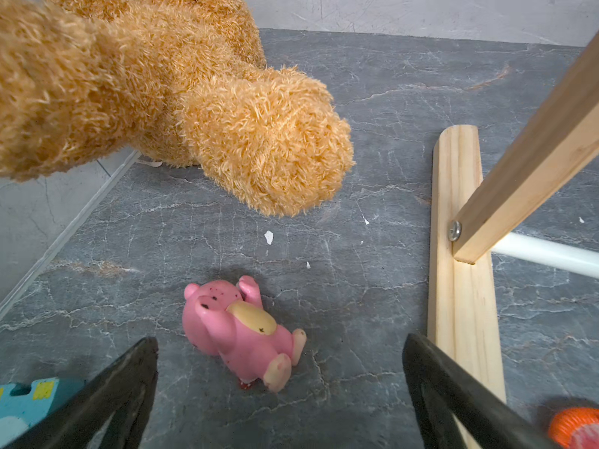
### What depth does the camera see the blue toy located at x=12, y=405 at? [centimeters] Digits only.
11.3

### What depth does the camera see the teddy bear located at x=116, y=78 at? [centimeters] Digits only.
10.8

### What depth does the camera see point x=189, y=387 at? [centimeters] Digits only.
13.4

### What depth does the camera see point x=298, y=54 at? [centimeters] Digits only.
32.9

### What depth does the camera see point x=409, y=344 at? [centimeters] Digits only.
9.2

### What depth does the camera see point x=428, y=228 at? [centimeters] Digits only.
18.4

